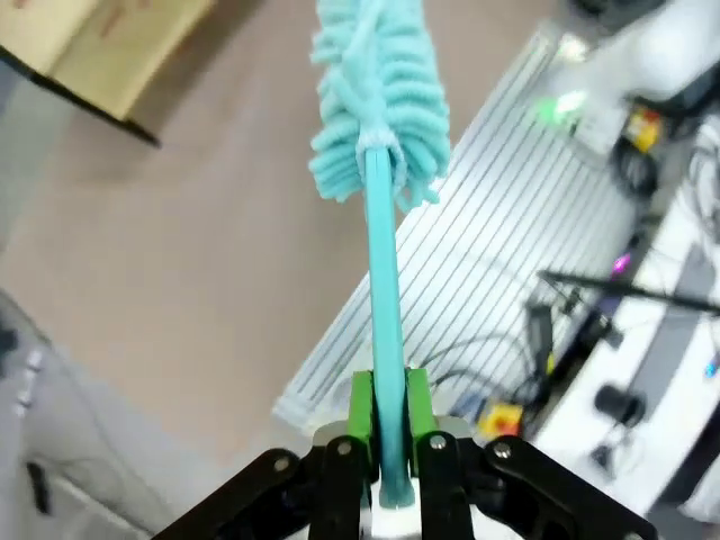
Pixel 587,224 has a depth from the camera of 0.840 m.
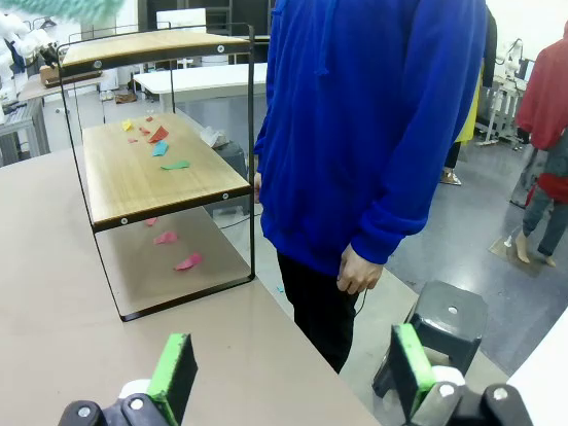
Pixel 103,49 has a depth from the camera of 0.333 m.
